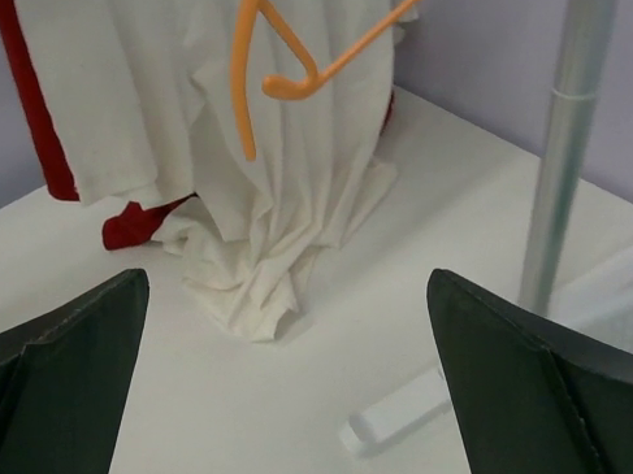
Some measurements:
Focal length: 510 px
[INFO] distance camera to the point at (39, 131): 40 cm
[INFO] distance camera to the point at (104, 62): 33 cm
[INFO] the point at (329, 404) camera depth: 45 cm
